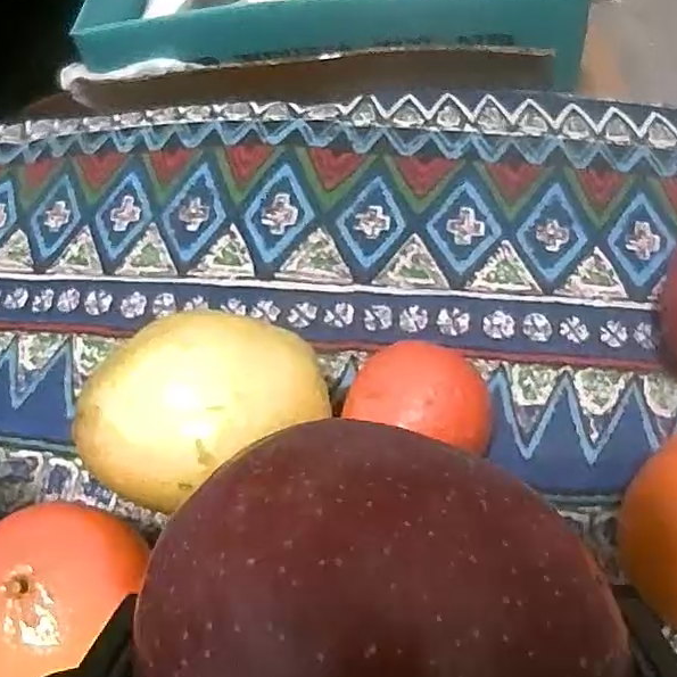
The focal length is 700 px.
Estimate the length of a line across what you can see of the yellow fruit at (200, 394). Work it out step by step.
Actual size ≈ 7.4 cm
Endpoints: (85, 465), (296, 336)
Size in the image = √((296 - 85)² + (465 - 336)²) = 247 px
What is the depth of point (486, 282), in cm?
26.1
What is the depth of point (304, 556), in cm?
8.0
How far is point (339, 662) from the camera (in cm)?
7.6
